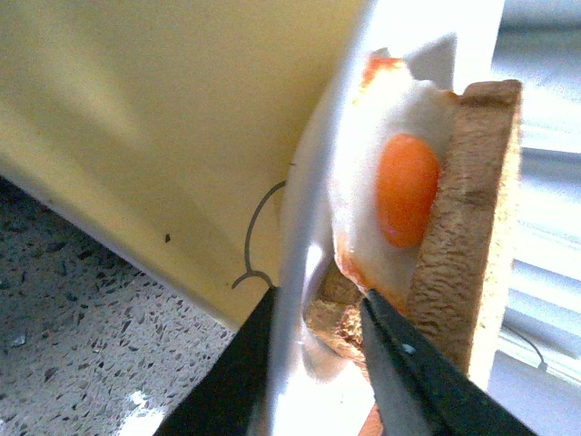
**Along the gripper's forward direction, how far do the fingertips have left to the fried egg at (394, 138)? Answer in metres. Number only.**
0.041

**The fried egg at (394, 138) sideways from the fingers: how far? Answer in metres. Number only. Positive means right.**
0.026

